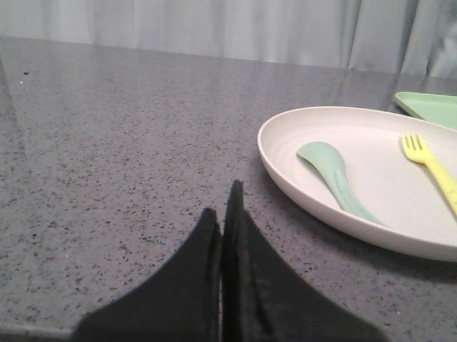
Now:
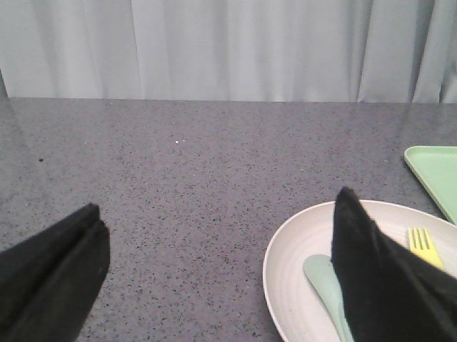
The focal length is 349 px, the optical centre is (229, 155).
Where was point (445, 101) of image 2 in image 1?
[431, 75]
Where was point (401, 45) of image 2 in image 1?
[393, 14]
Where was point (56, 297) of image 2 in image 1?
on the gripper
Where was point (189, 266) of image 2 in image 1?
[178, 148]
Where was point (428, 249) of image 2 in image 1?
[421, 149]
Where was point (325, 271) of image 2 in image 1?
[319, 152]
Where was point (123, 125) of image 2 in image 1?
[113, 62]
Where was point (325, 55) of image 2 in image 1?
[320, 17]
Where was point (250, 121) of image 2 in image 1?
[244, 71]
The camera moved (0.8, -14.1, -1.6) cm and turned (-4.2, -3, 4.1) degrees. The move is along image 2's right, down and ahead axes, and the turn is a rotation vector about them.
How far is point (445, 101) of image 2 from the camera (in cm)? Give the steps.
Same point in image 1: (431, 75)
Lens distortion: small
Without the rotation = (431, 75) rotated by (4.2, 3, -4.1) degrees = (453, 29)
Shift in y = 29 - 101 = -72 px
Pixels from centre = 29 - 155 = -126 px
Depth = (focal length * move down - pixels from centre * move ahead) / shift = (349 * (-14.1) - (-126) * (-1.6)) / (-72) = (-4920.9 - 201.6) / (-72) = -5122.5 / (-72) = 71.1 cm
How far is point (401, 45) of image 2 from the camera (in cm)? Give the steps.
Same point in image 1: (393, 14)
Lens distortion: small
Without the rotation = (393, 14) rotated by (4.2, 3, -4.1) degrees = (410, -34)
Shift in y = -34 - 45 = -79 px
Pixels from centre = -34 - 155 = -189 px
Depth = (focal length * move down - pixels from centre * move ahead) / shift = (349 * (-14.1) - (-189) * (-1.6)) / (-79) = (-4920.9 - 302.4) / (-79) = -5223.3 / (-79) = 66.1 cm
